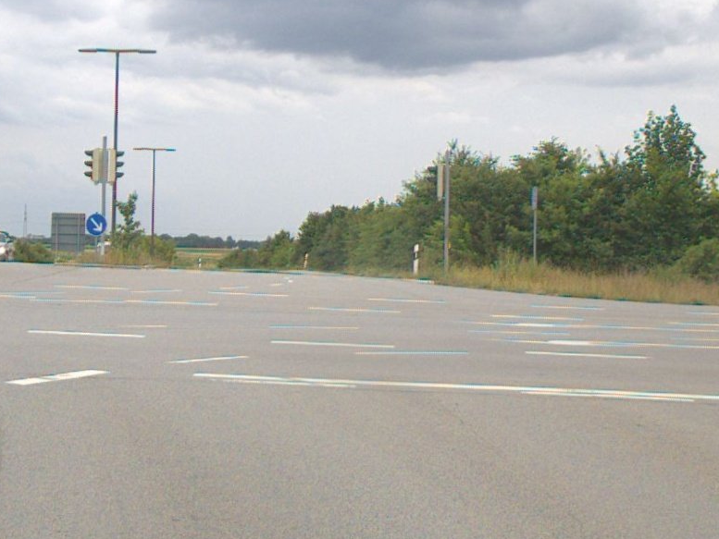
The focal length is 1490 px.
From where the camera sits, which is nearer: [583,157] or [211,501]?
[211,501]

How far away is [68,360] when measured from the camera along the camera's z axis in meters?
14.7

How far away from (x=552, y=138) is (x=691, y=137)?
494cm

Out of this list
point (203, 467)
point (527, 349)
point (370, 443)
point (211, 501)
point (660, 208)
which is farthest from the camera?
point (660, 208)

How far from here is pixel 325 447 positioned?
33.4 ft

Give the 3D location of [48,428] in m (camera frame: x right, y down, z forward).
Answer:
(-2.14, 1.05, 10.17)

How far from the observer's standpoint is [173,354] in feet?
51.6

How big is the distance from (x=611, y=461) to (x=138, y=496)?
352cm

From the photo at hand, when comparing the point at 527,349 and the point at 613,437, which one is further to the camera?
the point at 527,349

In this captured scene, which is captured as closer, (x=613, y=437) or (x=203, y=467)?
(x=203, y=467)

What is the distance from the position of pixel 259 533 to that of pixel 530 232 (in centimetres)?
4146

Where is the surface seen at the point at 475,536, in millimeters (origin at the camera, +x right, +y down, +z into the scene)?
(568, 1259, 7541)

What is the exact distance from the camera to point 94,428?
1043cm

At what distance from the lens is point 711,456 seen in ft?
33.9

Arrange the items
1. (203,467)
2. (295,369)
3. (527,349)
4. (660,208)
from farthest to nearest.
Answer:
(660,208), (527,349), (295,369), (203,467)

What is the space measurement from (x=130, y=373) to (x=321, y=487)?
5.50 metres

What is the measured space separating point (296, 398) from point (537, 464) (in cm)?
327

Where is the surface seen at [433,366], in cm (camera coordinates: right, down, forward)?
(76, 96, 1575)

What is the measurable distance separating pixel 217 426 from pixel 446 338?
8729 millimetres

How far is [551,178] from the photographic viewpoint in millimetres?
50472

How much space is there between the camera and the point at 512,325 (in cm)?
2209

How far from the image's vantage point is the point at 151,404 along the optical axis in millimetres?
11818

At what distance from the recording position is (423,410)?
40.6 feet
